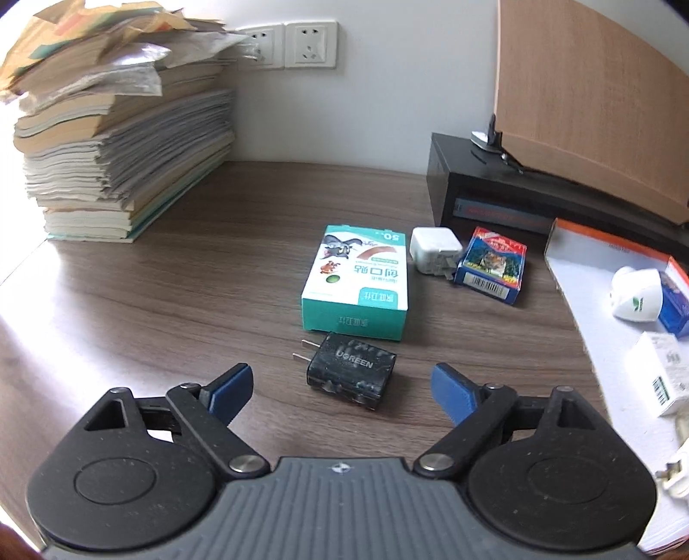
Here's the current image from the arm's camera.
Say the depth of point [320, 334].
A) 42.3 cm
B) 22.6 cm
B)
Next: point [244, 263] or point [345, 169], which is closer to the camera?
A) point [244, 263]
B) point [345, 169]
A)
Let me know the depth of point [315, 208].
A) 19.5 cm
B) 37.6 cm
B)
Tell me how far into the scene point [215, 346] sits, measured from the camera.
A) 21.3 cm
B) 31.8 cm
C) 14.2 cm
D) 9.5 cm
A)
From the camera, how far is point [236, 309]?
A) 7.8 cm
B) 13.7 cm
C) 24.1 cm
C)
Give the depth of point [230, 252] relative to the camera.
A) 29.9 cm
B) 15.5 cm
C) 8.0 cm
A)
